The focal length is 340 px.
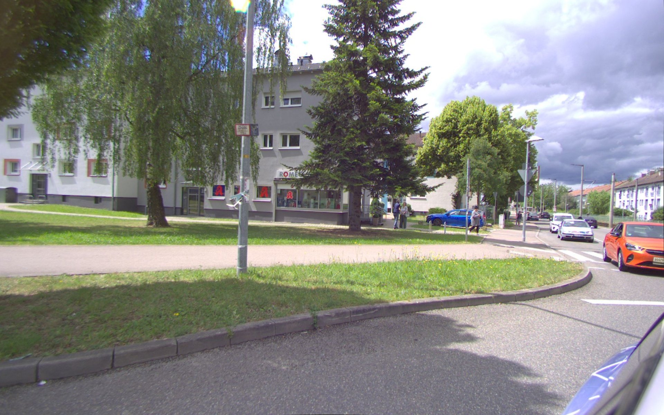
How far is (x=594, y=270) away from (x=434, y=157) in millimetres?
31057

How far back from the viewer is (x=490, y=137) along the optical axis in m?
36.1

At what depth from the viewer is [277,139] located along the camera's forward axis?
76.7 ft

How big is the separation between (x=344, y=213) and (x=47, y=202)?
23.9 metres

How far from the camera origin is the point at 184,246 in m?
8.65

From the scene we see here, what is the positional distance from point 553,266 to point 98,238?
11.8 m

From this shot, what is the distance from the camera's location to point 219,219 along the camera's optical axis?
22252 millimetres

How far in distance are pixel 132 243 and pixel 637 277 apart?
1247cm

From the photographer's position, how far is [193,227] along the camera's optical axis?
51.2 ft

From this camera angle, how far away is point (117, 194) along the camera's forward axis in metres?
25.4

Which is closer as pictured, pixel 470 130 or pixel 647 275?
pixel 647 275

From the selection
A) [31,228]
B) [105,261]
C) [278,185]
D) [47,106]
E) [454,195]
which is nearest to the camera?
[105,261]

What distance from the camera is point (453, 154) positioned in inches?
1459

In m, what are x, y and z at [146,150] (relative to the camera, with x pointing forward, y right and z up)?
(14.36, -7.58, 2.13)

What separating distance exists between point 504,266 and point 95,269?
8.42 meters

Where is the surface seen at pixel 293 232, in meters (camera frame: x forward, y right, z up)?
(15.10, -1.48, -1.23)

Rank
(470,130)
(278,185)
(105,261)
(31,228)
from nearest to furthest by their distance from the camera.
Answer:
1. (105,261)
2. (31,228)
3. (278,185)
4. (470,130)

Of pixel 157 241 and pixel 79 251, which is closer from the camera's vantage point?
pixel 79 251

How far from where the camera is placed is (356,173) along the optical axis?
577 inches

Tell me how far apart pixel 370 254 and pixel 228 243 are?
3.91m

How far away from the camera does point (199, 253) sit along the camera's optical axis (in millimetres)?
8044

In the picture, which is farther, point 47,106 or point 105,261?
point 47,106

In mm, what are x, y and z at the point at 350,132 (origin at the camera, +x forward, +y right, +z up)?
(15328, 1002, 3044)
